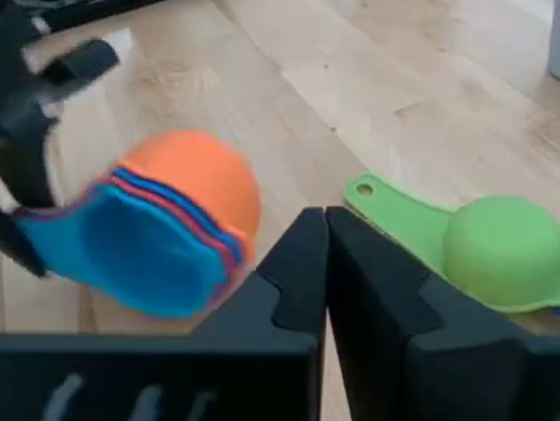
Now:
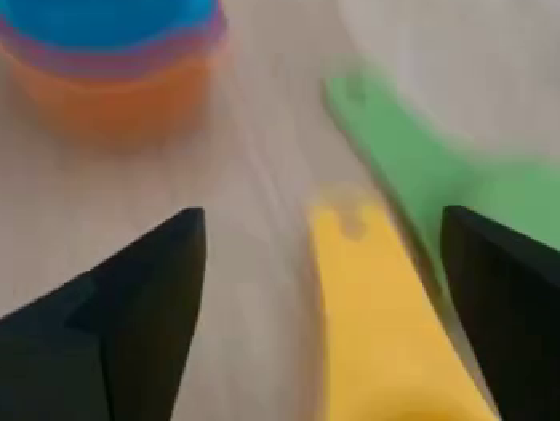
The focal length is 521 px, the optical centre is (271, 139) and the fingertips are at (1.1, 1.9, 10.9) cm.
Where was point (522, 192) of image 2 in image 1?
[491, 215]
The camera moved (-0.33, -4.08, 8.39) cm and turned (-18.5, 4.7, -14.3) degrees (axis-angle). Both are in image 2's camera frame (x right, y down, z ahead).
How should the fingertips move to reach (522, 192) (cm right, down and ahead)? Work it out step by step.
In image 1: (491, 215)
Lens distortion: small
Without the rotation = (491, 215) rotated by (18.5, -4.7, 14.3) degrees = (437, 92)
Disparity in y = 92 - 192 = -100 px
Pixels from centre = 92 - 139 = -47 px
Depth = (focal length × move down - pixels from centre × move ahead) / disparity = (521 × (-4.08) - (-47) × 8.39) / (-100) = (-2125.68 - (-394.33)) / (-100) = -1731.35 / (-100) = 17.3 cm
Right of the camera = (x - centre x) × depth / focal length = (522 - 271) × 17.3 / 521 = 8.3 cm
Down from the camera = (y - centre y) × depth / focal length = (192 - 139) × 17.3 / 521 = 1.8 cm
From the fingertips = (right, down, depth) - fingertips = (8.3, 1.8, 17.3) - (1.1, 1.9, 10.9) = (7.2, -0.1, 6.4) cm
Between the fingers? no
